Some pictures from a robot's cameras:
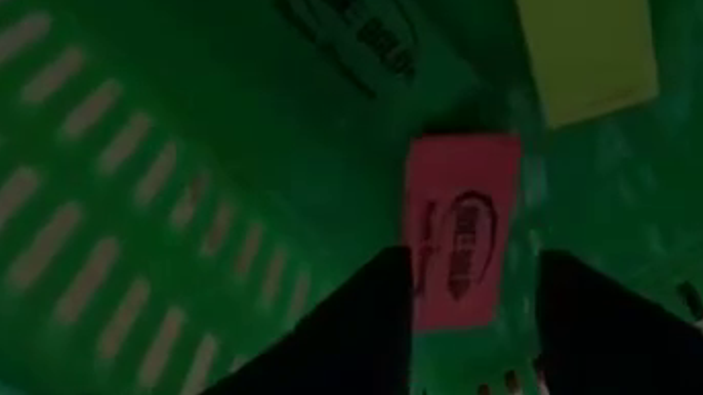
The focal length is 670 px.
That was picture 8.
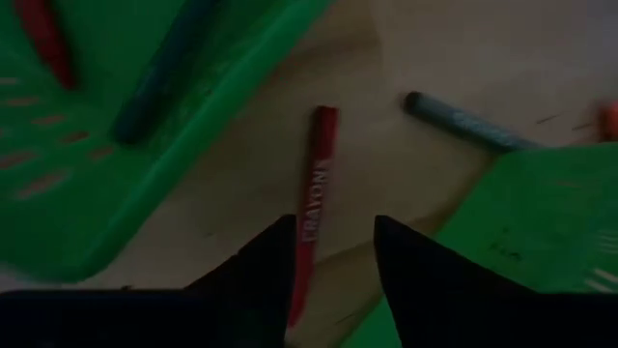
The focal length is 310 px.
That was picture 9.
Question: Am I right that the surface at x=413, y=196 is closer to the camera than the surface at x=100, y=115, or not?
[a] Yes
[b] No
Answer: [b]

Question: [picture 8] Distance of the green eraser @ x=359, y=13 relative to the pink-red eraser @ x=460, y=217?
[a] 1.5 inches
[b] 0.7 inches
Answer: [a]

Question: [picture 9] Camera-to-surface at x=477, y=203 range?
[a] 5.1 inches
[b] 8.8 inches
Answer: [a]

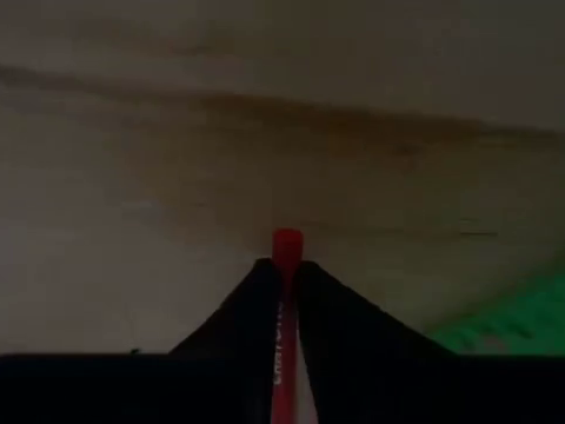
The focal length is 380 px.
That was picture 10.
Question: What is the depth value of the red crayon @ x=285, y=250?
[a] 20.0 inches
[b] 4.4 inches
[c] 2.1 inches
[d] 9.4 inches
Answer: [b]

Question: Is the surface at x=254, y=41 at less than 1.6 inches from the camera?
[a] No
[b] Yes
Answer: [a]

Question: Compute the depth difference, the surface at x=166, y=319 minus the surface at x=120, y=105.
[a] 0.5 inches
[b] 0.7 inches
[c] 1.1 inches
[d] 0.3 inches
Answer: [c]

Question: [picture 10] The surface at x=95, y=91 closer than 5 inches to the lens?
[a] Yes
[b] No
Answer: [a]

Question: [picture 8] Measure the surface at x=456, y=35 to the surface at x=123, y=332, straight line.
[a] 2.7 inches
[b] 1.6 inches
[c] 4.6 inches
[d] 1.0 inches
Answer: [a]

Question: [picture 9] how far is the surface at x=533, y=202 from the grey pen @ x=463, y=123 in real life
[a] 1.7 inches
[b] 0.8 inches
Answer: [a]

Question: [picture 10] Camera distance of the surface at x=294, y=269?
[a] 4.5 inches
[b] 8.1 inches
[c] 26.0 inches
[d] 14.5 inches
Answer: [a]

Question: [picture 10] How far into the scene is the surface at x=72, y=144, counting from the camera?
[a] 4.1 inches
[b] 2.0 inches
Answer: [a]

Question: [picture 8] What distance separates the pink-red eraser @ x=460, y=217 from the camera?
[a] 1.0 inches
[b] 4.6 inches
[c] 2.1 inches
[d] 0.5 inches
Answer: [b]

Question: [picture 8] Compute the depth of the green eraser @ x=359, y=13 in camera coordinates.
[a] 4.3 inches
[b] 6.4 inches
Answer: [a]

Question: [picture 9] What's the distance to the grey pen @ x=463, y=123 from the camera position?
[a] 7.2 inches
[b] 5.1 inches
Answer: [b]

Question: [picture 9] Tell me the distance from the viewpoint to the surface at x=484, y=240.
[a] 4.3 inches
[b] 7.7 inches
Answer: [a]

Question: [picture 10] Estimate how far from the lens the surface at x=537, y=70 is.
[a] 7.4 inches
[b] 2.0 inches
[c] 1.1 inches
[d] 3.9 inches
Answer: [d]

